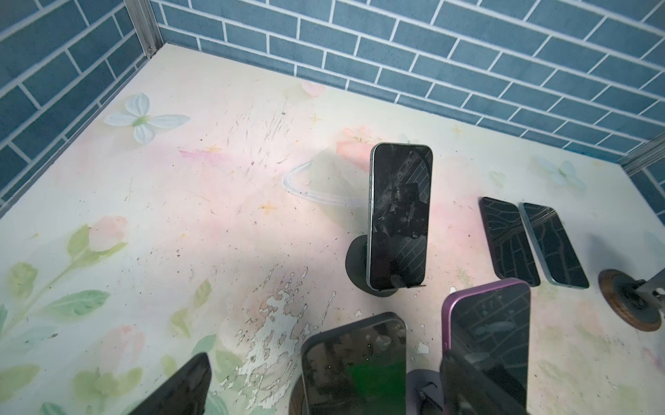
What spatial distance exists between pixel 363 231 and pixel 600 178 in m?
0.639

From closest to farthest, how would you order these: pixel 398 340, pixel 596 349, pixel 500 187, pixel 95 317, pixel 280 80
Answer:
pixel 398 340, pixel 95 317, pixel 596 349, pixel 500 187, pixel 280 80

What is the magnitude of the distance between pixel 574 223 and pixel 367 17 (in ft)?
1.808

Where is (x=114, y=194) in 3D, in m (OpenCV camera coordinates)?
(-0.281, -0.041, 0.313)

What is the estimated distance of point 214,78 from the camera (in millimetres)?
467

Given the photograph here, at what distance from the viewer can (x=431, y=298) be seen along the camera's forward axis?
0.322m

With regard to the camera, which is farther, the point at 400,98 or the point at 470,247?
the point at 400,98

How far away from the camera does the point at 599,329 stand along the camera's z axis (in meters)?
0.350

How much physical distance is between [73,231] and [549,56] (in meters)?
0.837

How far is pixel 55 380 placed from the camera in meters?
0.214

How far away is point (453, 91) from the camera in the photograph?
1.778 ft

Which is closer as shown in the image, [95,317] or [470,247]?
[95,317]

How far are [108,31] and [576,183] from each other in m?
1.007

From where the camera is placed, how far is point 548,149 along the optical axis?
571mm

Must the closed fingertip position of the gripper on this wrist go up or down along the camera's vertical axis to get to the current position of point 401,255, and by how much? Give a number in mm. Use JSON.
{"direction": "up", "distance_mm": 21}

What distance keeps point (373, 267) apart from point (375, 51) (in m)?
0.463

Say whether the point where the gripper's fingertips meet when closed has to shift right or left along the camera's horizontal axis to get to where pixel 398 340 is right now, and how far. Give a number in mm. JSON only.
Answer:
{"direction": "right", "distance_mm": 51}

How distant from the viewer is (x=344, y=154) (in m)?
0.429

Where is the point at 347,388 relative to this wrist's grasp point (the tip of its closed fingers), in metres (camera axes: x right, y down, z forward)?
(0.016, 0.044, 0.053)

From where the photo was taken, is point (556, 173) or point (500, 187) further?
point (556, 173)

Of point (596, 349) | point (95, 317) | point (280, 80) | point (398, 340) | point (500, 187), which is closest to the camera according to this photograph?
point (398, 340)

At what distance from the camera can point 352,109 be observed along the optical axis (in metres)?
0.500

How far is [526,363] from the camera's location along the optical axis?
0.579 feet

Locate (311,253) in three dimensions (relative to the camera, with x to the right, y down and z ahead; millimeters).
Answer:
(-16, 34, 322)

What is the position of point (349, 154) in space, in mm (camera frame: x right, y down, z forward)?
(48, -126, 433)

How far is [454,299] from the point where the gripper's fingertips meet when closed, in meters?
0.108

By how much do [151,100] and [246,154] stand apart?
198 mm
